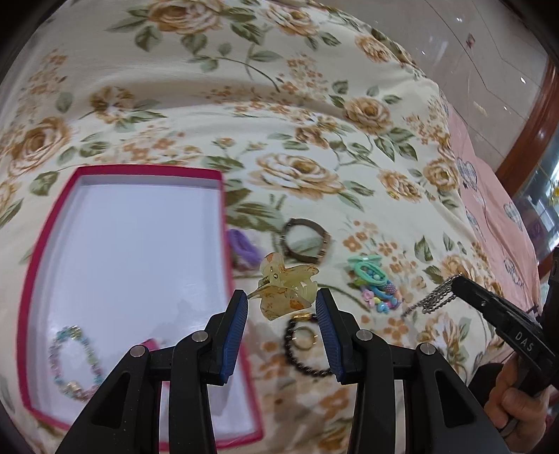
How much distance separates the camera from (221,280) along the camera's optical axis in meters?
0.20

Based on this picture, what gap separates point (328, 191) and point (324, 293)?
0.26m

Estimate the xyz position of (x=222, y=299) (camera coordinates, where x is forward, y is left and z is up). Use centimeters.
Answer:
(18.7, 5.3, -6.7)

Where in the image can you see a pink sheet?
(490, 210)

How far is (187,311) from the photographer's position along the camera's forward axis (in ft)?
0.55

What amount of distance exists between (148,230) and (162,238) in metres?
0.02

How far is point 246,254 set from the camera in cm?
20.3

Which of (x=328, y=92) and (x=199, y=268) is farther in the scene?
(x=328, y=92)

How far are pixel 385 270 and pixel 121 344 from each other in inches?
12.27

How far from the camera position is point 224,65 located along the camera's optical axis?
363mm

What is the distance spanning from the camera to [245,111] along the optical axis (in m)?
0.43

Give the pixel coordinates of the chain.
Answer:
(434, 298)

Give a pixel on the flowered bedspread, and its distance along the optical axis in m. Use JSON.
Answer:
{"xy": [296, 115], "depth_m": 0.484}

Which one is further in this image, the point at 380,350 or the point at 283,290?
the point at 283,290

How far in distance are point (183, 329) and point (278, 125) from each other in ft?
1.38

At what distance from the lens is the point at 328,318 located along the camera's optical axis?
0.299 ft

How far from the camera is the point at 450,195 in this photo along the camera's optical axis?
53.2cm

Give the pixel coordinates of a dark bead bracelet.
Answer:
[300, 361]

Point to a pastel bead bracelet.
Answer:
[74,365]

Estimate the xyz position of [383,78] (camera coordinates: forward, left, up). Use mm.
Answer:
(532, -336, 498)

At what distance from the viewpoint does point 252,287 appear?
0.20 meters

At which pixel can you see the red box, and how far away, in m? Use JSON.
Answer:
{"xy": [145, 169], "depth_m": 0.232}

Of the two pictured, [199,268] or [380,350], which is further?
[199,268]
